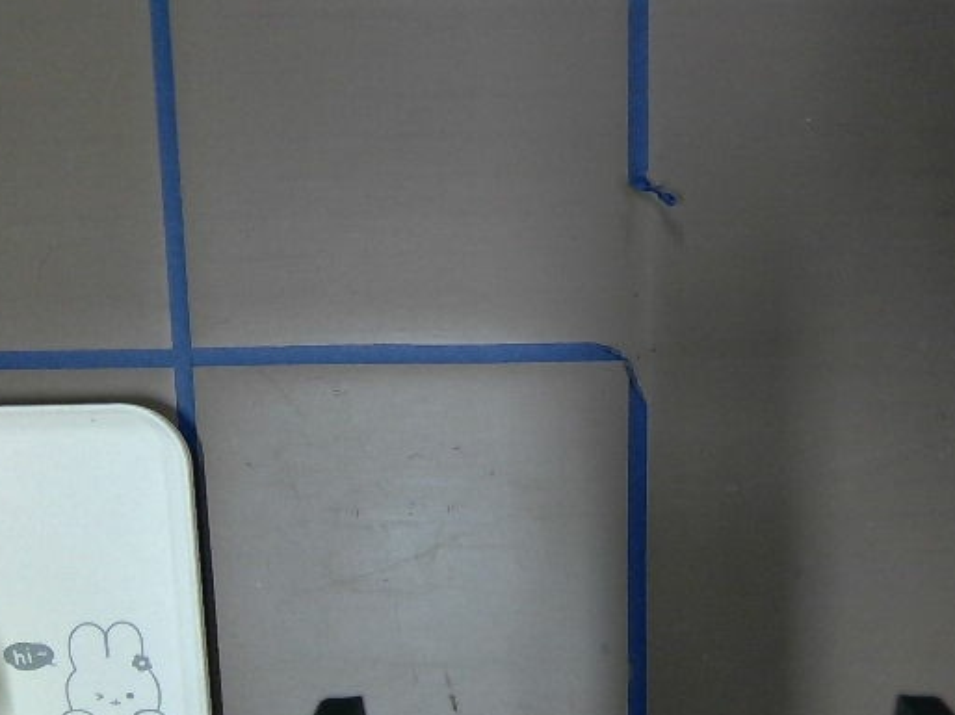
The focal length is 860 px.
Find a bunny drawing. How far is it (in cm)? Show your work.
Location: (114, 693)
Opposite edges: (69, 676), (155, 676)
Span in pixels = 155 - 69 = 86 px
Actual span: about 4.8 cm
Depth = focal length * actual span / span in pixels = 860 * 4.8 / 86 = 48.0 cm
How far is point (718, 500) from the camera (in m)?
0.463
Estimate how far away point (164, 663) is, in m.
0.476
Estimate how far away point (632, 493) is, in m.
0.463
